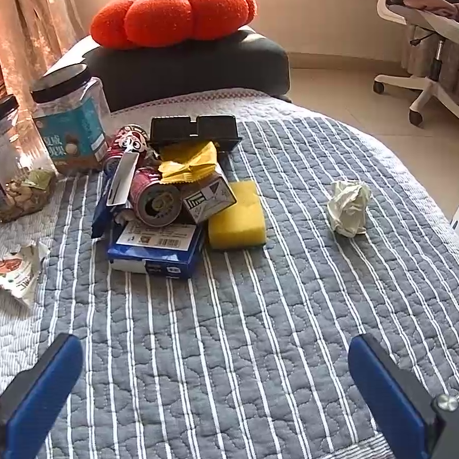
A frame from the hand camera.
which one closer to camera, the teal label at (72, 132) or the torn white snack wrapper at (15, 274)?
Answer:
torn white snack wrapper
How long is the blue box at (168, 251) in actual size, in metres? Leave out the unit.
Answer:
0.097
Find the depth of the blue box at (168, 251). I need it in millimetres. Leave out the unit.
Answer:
312
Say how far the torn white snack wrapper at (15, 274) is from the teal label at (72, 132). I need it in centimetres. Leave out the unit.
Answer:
20.7
